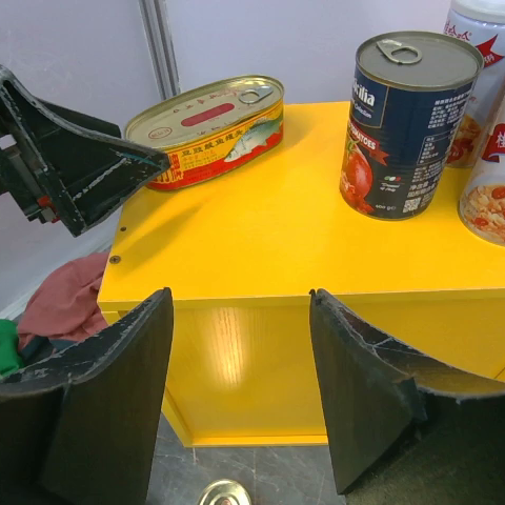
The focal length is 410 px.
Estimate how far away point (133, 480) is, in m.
0.095
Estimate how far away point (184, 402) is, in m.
0.431
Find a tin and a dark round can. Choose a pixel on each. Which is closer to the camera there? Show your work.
Tin: at (210, 128), depth: about 33.5 cm
Dark round can: at (415, 76), depth: about 23.7 cm
Compare the depths: 23.7 < 33.5
Closer: dark round can
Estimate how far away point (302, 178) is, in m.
0.347
